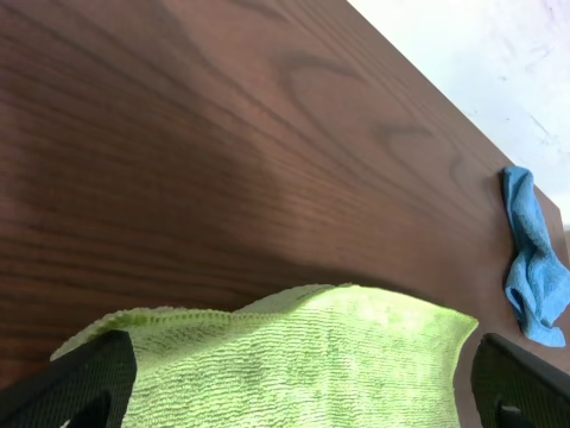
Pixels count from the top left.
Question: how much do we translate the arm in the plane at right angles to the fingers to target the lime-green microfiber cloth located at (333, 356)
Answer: 1.9 cm right, 9.2 cm down

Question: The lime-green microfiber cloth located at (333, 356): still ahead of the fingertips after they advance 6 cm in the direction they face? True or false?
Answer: true

